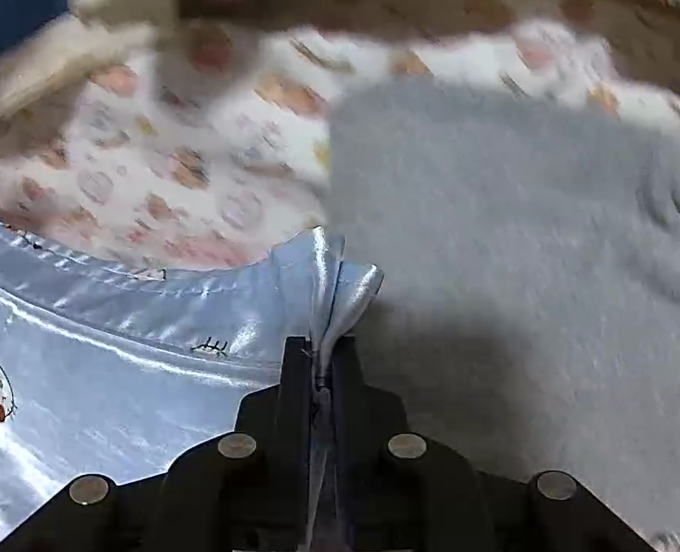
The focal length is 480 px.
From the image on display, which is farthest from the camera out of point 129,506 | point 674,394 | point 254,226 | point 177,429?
point 254,226

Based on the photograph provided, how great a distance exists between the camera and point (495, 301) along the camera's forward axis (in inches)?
7.71

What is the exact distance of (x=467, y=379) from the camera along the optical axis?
17.9 centimetres

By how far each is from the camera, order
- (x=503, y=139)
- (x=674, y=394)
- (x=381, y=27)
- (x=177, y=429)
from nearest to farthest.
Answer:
(x=177, y=429), (x=674, y=394), (x=503, y=139), (x=381, y=27)

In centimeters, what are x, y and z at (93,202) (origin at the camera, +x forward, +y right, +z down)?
(36.9, -20.9, -5.8)

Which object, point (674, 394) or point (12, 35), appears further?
point (12, 35)

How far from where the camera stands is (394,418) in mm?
93

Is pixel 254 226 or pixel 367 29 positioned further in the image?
pixel 254 226

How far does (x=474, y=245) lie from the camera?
0.209 metres

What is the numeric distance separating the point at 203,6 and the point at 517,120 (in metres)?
0.216

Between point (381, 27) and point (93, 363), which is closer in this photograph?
point (93, 363)

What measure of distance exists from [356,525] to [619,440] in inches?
5.76

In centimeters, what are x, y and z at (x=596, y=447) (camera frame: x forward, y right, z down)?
(16.3, 10.0, 6.9)

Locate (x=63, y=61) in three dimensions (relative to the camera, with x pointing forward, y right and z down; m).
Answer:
(0.271, -0.192, -0.145)

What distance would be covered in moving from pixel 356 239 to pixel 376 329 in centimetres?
4.5

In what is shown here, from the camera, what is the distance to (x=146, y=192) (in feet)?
1.173

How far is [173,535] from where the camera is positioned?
0.059 metres

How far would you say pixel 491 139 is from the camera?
237 millimetres

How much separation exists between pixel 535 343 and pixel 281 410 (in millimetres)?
130

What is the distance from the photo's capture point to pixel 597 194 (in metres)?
0.223

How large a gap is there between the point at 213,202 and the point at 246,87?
99mm

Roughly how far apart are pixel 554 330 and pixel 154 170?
0.982 ft

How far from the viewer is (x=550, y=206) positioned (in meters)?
0.220
